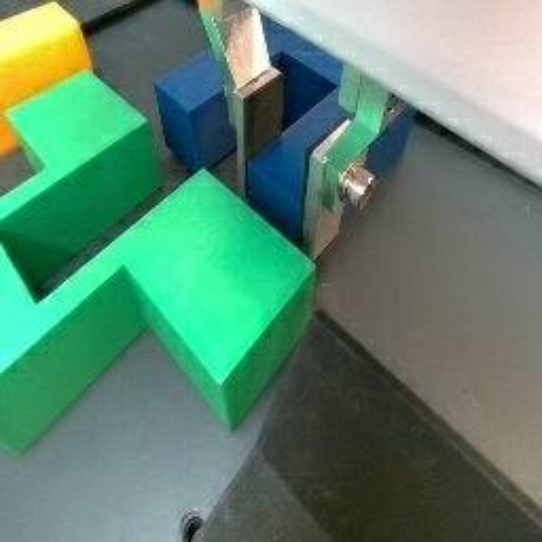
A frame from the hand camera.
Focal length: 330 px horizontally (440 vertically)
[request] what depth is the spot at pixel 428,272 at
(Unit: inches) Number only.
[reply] 5.9
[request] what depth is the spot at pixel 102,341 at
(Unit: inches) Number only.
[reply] 4.8
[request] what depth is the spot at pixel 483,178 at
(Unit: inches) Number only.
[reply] 7.1
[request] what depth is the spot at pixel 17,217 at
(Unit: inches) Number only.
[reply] 5.2
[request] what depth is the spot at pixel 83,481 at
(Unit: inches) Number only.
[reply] 4.3
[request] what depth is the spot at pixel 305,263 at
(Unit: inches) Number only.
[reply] 4.5
